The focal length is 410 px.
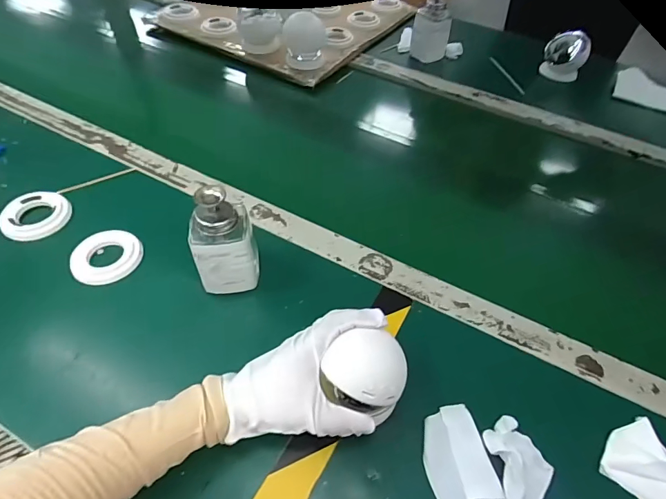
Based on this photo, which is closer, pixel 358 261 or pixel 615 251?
pixel 358 261

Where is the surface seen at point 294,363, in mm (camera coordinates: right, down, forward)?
(-31, 94, 338)

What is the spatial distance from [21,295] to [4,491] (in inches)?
18.26

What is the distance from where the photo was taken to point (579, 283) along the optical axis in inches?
41.57

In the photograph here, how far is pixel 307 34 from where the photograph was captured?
71.6 centimetres

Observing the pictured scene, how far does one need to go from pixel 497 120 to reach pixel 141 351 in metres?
1.111

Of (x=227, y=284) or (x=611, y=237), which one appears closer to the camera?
(x=227, y=284)

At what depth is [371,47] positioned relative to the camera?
0.865m

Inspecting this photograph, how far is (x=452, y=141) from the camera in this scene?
1367mm

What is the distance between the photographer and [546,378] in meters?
0.394

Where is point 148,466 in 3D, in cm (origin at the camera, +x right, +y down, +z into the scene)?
(-13.0, 15.4, 30.0)

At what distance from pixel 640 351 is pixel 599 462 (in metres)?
0.495

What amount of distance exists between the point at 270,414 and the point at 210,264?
0.164 meters

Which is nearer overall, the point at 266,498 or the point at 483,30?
the point at 266,498

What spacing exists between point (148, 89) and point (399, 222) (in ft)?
3.278

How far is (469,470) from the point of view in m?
0.340

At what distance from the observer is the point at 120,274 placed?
474 mm

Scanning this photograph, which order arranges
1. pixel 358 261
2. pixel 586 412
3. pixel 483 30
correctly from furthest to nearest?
pixel 483 30, pixel 358 261, pixel 586 412

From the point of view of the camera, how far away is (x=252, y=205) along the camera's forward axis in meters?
0.548

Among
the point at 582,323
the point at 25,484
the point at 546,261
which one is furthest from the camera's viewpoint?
the point at 546,261

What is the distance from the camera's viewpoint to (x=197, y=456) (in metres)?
0.353

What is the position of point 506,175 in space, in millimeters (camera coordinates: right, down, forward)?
(592, -252, 1344)

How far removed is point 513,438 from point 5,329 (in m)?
0.704
